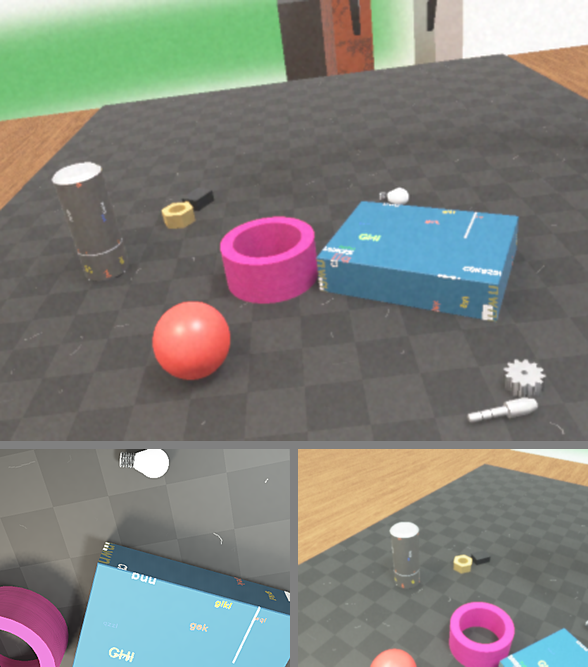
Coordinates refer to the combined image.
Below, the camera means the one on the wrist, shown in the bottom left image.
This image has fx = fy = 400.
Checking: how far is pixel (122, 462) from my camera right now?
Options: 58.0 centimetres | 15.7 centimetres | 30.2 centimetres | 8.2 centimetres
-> 30.2 centimetres
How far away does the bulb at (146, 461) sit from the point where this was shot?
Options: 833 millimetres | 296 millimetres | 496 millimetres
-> 296 millimetres
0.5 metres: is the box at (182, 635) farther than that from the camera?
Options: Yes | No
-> No
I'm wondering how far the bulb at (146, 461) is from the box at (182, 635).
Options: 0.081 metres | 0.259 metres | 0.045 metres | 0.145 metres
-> 0.145 metres
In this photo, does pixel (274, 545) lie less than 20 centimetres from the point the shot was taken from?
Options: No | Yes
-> No
